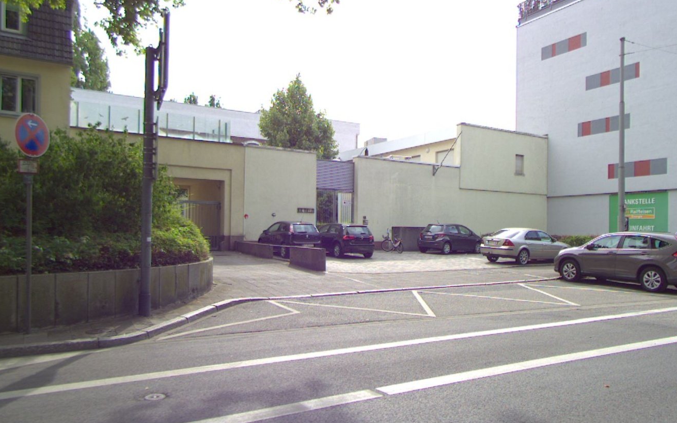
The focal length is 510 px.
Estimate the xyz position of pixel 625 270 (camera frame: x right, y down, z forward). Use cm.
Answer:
(834, 167, 1487)

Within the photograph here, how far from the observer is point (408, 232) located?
27.1 m

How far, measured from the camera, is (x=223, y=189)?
24.1 metres

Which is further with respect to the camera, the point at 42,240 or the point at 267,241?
the point at 267,241

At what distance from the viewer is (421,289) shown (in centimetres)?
1285

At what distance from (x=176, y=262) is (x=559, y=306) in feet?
25.7

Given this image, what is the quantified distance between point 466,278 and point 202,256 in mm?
8015

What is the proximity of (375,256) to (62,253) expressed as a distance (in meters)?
14.1

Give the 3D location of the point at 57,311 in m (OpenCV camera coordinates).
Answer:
(-4.31, 1.46, 7.68)

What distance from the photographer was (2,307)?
714cm

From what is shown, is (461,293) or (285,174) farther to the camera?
(285,174)

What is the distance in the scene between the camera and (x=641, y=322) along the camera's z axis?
8.61 meters

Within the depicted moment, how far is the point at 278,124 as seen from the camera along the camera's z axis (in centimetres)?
3802

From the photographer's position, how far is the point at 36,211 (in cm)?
863

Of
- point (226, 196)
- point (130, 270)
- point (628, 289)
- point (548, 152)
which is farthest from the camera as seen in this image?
point (548, 152)

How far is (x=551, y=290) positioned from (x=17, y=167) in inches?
481

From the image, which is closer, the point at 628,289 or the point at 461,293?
the point at 461,293

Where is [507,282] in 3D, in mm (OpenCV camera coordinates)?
(4840, 1950, 14531)

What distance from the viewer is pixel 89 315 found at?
8066 millimetres

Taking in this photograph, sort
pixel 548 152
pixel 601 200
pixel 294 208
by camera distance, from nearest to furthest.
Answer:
1. pixel 294 208
2. pixel 601 200
3. pixel 548 152

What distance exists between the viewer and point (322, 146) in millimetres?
39067

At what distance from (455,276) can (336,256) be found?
593 centimetres

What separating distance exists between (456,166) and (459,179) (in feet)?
2.68
